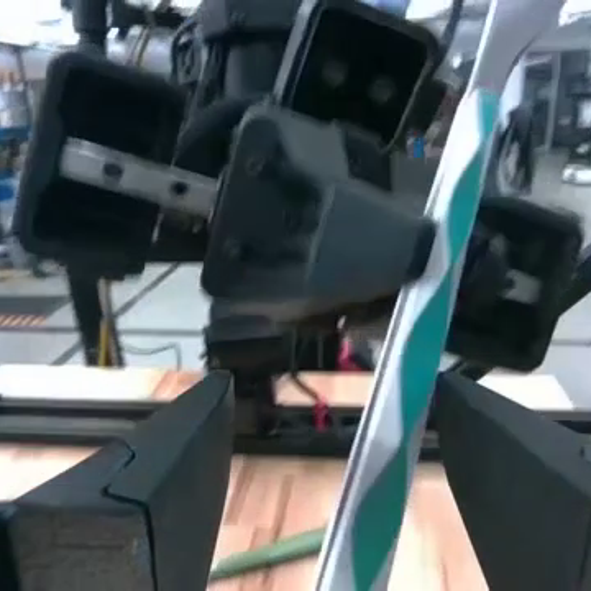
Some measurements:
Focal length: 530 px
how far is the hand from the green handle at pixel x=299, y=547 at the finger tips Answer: 364mm
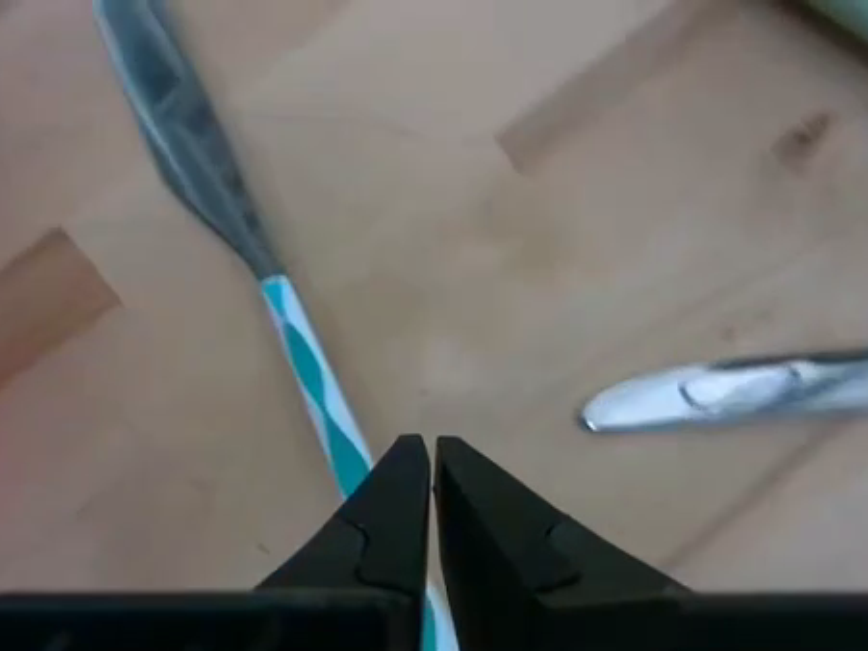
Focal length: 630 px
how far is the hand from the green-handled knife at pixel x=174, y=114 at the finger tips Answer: 100mm
